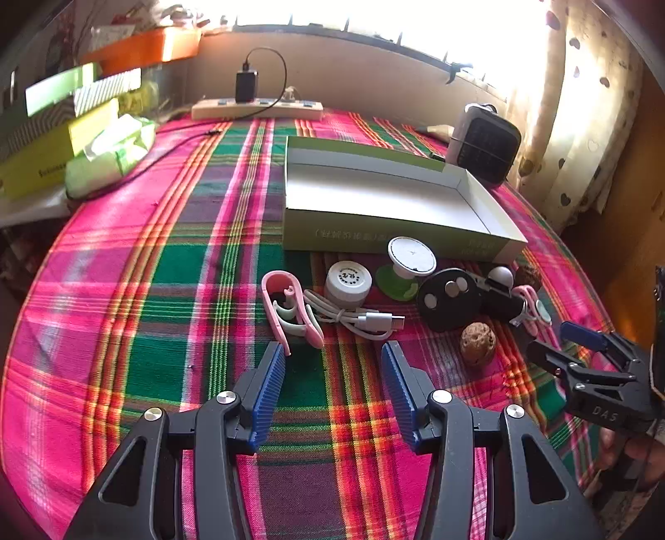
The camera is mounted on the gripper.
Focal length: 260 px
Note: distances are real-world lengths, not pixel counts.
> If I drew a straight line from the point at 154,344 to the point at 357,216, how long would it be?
approx. 0.148 meters
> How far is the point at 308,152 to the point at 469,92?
approx. 0.633 meters
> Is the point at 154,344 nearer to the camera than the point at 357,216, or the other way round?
the point at 154,344
